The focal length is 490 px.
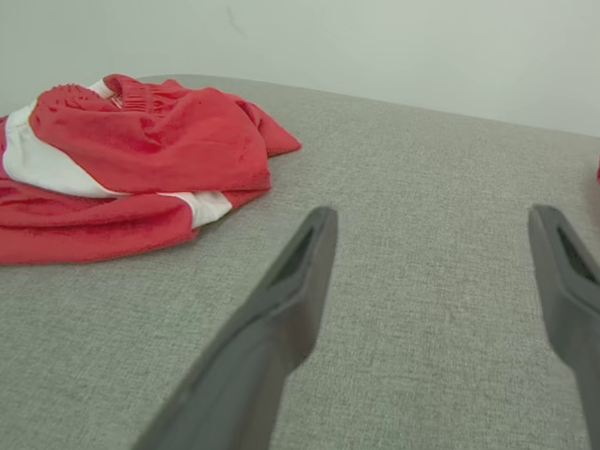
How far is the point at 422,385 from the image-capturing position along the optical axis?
0.664 ft

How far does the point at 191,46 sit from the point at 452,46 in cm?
33.2

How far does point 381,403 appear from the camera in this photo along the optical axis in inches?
7.84

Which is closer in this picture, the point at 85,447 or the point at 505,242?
the point at 85,447

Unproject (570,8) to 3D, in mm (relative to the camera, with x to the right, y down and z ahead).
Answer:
(307, -251, 487)

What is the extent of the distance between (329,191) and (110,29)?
499 mm

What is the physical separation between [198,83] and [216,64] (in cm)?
15.6

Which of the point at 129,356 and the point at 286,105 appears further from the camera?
the point at 286,105

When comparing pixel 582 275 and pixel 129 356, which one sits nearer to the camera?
pixel 582 275

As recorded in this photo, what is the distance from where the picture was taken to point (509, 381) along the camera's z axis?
199mm

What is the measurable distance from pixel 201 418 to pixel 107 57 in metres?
0.709

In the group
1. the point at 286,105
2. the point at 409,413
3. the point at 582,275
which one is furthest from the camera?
the point at 286,105

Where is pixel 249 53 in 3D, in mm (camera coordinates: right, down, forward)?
(-65, -218, 631)

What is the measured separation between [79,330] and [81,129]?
0.323ft

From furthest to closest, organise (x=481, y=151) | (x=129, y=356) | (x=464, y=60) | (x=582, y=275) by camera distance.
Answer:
(x=464, y=60)
(x=481, y=151)
(x=129, y=356)
(x=582, y=275)

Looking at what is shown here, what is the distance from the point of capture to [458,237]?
267 mm

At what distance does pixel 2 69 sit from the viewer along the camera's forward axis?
29.34 inches

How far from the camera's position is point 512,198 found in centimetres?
29.7

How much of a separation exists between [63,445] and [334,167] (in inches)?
7.96

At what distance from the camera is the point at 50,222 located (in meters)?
0.267

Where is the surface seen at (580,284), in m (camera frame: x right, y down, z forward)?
(0.046, 0.010, 0.074)

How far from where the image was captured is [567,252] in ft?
0.269

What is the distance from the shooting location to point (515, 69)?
0.542 metres
